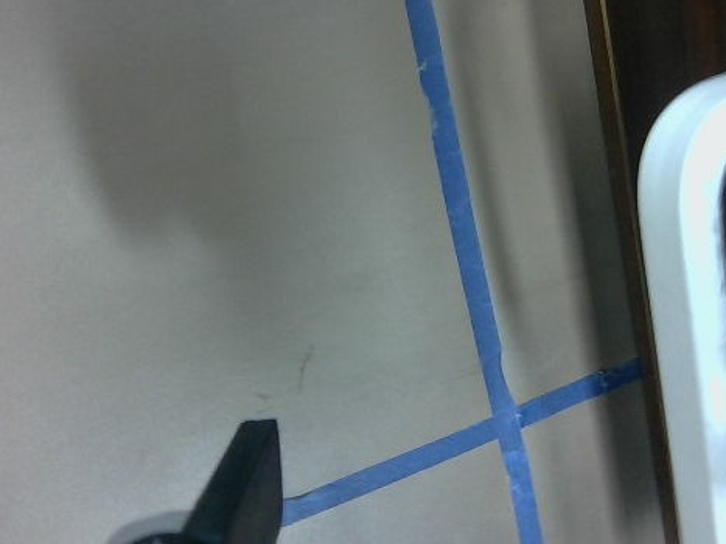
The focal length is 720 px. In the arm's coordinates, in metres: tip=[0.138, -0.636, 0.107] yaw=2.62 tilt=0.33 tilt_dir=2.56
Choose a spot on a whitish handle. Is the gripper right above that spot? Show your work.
Whitish handle: at (700, 265)
Going straight down, the gripper lands at: (376, 293)
Error right in the picture ≈ 0.032 m
Error up in the picture ≈ 0.041 m
Picture right, in the arm's axes = (cos(yaw), sin(yaw)) = (cos(2.62), sin(2.62)) = (-0.867, 0.498)
Picture up, in the arm's axes = (-sin(yaw), cos(yaw)) = (-0.498, -0.867)
Move = error right × picture right + error up × picture up = 0.032 × (-0.867, 0.498) + 0.041 × (-0.498, -0.867) = (-0.048, -0.020) m
New position = tip + move = (0.138, -0.636) + (-0.048, -0.020) = (0.090, -0.656) m
Length of the move = √((-0.048)² + (-0.020)²) = 0.052 m
Lined up (within 0.02 m)? 0.052 ≥ 0.02, so no
